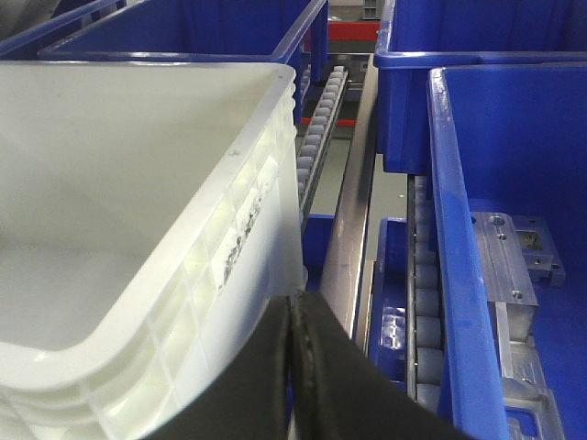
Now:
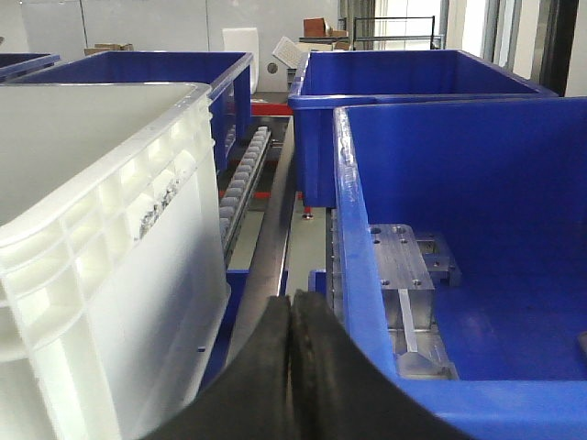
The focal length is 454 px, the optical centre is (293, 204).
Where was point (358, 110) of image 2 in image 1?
[458, 73]
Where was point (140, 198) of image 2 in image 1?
[224, 238]
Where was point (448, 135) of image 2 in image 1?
[566, 104]
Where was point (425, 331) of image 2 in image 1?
[519, 344]
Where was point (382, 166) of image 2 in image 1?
[480, 137]
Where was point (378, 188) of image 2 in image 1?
[472, 160]
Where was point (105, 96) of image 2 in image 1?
[182, 79]
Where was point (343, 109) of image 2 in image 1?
[440, 74]
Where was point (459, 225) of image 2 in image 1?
[564, 206]
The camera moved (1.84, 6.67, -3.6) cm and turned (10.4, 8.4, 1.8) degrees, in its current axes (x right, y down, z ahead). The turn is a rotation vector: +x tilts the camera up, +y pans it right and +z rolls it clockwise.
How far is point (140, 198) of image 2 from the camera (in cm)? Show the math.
Match in image 1: (224, 238)
Lens distortion: small
Without the rotation = (224, 238) rotated by (-10.4, -8.4, -1.8) degrees = (153, 329)
Parallax in y = 329 - 198 = 131 px
Pixels from centre = 329 - 204 = 125 px
Depth = (focal length × move down - pixels from centre × move ahead) / parallax = (454 × 6.67 - 125 × (-3.6)) / 131 = (3028.18 - (-450)) / 131 = 3478.18 / 131 = 26.6 cm
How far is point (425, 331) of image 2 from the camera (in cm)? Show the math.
Match in image 1: (519, 344)
Lens distortion: small
Without the rotation = (519, 344) rotated by (-10.4, -8.4, -1.8) degrees = (459, 422)
Parallax in y = 422 - 331 = 91 px
Pixels from centre = 422 - 204 = 218 px
Depth = (focal length × move down - pixels from centre × move ahead) / parallax = (454 × 6.67 - 218 × (-3.6)) / 91 = (3028.18 - (-784.8)) / 91 = 3812.98 / 91 = 41.9 cm
